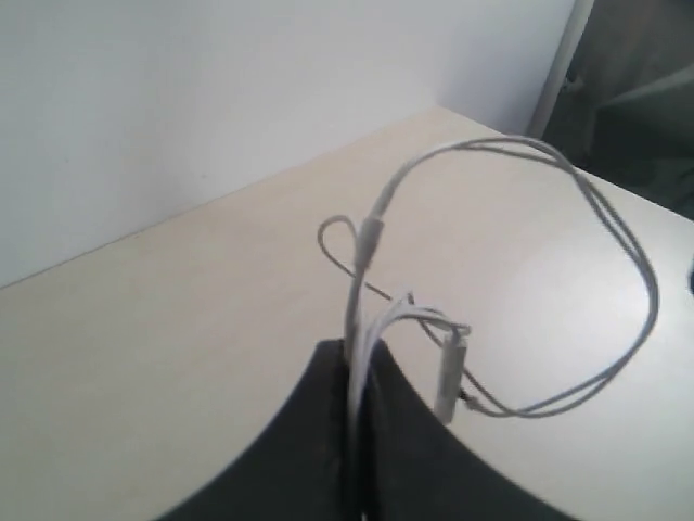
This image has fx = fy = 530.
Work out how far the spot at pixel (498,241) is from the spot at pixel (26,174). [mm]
They're about 562 millimeters apart.
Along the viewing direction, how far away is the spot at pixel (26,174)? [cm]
It's 50.4 centimeters away.
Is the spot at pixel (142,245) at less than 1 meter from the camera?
Yep
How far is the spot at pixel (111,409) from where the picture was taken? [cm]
The depth is 46.8 centimeters.
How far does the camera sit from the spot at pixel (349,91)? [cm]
Approximately 81.5 centimeters.
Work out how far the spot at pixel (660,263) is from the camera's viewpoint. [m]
Depth: 0.742 meters.
